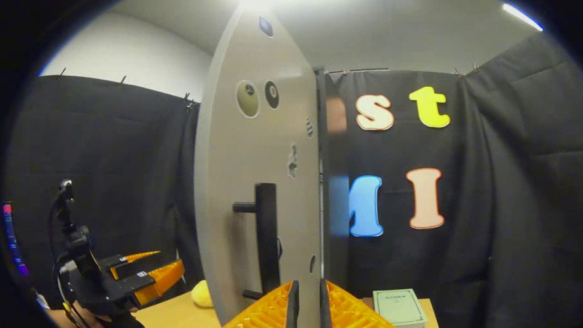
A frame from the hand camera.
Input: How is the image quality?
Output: Slightly soft, with wide-angle distortion
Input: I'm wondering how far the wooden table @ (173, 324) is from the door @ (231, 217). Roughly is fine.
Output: 572 millimetres
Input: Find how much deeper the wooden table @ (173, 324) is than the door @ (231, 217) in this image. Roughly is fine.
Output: 205 millimetres
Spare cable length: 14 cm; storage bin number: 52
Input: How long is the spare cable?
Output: 14 cm
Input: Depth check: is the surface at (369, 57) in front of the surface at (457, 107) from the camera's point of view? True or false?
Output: false
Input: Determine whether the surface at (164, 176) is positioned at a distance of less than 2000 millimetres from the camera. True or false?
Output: true
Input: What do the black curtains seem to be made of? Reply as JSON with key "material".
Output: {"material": "fabric"}
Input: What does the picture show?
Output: A robot gripper faces an open grey door with a dark handle, with black curtains and colourful letters behind it.
